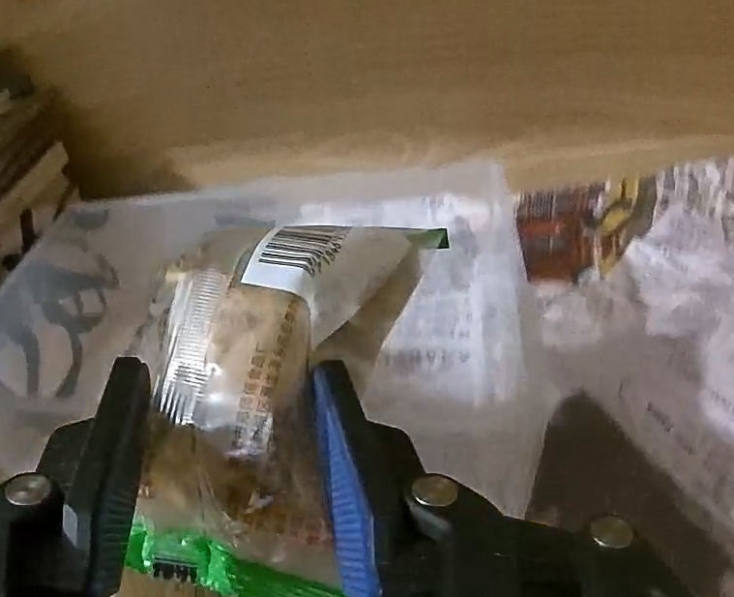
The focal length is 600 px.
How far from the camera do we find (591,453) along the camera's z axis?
244 millimetres

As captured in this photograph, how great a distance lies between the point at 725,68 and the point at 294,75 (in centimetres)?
28.7

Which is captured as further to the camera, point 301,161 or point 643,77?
point 301,161

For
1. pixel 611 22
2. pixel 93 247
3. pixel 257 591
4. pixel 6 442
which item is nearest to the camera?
pixel 257 591

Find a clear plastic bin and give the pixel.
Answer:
(68, 308)

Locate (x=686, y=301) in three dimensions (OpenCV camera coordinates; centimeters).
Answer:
(18.2, 0.6, 30.4)

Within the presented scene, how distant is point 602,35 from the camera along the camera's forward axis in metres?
0.317

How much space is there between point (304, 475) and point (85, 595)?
0.061 m

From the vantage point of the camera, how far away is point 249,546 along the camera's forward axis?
0.117 metres

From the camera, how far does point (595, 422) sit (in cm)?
25.6

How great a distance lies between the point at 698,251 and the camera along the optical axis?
0.335 m

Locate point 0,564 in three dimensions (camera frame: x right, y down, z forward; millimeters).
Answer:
(-42, 34, 58)

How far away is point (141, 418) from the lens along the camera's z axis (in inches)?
4.07

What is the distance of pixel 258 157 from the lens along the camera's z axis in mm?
397

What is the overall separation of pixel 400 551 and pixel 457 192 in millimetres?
335

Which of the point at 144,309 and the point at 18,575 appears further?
the point at 144,309

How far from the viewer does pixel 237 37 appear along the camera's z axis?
34.1 cm

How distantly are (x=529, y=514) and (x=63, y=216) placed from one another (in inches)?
11.75
